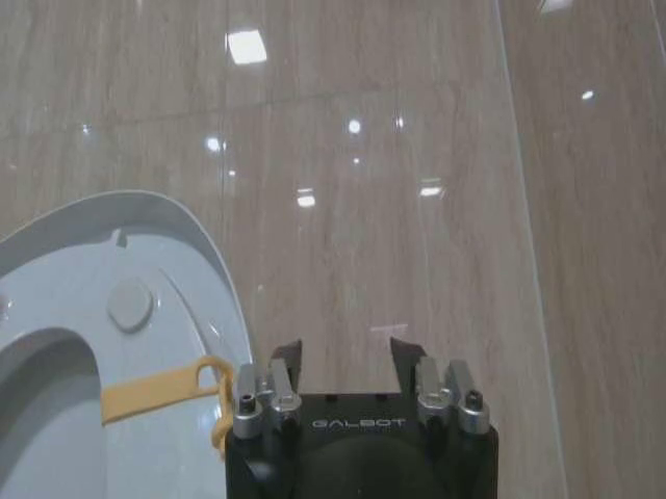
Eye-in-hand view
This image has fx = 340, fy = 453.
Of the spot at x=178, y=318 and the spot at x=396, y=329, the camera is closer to the spot at x=178, y=318.
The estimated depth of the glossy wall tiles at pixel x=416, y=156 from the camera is 54 centimeters.
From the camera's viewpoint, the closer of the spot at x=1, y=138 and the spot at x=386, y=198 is the spot at x=386, y=198.
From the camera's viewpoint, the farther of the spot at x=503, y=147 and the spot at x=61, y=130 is the spot at x=61, y=130.
